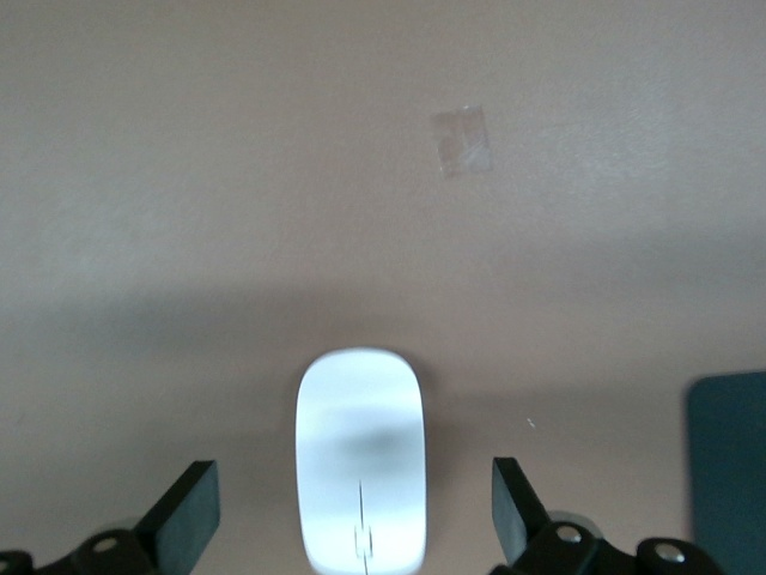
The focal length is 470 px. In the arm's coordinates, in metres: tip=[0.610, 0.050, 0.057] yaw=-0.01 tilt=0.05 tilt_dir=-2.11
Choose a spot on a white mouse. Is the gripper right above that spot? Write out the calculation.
White mouse: at (360, 436)
Spot straight below the gripper: (366, 419)
Gap right in the image ≈ -0.003 m
Gap up in the image ≈ -0.008 m
Image right, in the arm's axes = (cos(yaw), sin(yaw)) = (cos(-0.01), sin(-0.01)) = (1.000, -0.010)
Image up, in the arm's axes = (-sin(yaw), cos(yaw)) = (0.010, 1.000)
Move = gap right × image right + gap up × image up = -0.003 × (1.000, -0.010) + (-0.008) × (0.010, 1.000) = (-0.003, -0.008) m
Target = tip + move = (0.610, 0.050) + (-0.003, -0.008) = (0.607, 0.042) m
Distance to move = √((-0.003)² + (-0.008)²) = 0.009 m
Lined up (within 0.02 m)? 0.009 < 0.02, so yes
